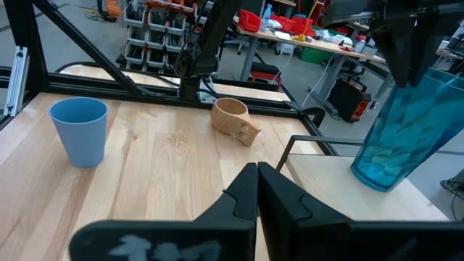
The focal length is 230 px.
Query: Relative to the gripper's fingertips, what are the x, y and z of the blue cup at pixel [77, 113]? Camera axes x right, y down, z forward; units centimeters.
Result: [-28.3, -5.0, 29.8]
Query: Position of the teal tumbler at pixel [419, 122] w.r.t. the fingertips, camera axes x right, y down, z forward, in centimeters.
Result: [20.6, -2.9, 16.0]
